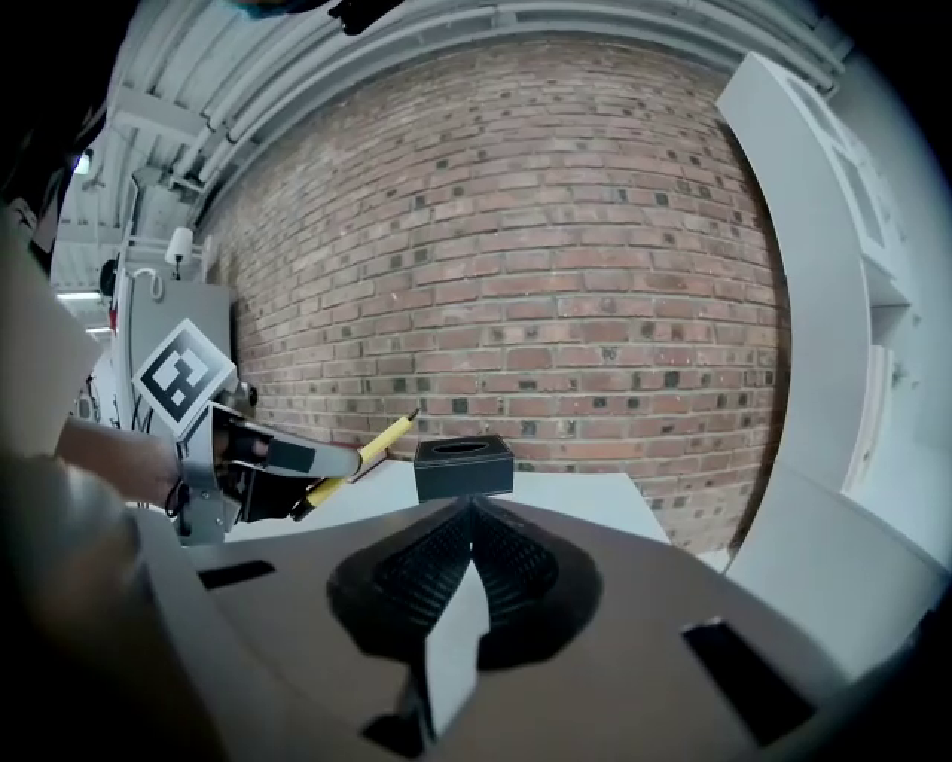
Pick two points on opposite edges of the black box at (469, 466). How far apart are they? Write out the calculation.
True size ~ 19.4 cm
Edge pixels: (415, 472), (513, 462)
Size in pixels = sqrt((513 - 415)**2 + (472 - 462)**2) = 99 px
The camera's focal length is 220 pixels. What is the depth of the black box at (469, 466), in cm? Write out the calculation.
Depth = focal length * true size / size in pixels = 220 * 19.4 / 99 = 43.1 cm
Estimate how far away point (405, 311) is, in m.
0.572
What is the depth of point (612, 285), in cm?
44.8
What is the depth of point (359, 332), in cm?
61.3
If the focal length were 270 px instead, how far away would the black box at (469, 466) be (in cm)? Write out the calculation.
Depth = focal length * true size / size in pixels = 270 * 19.4 / 99 = 52.9 cm
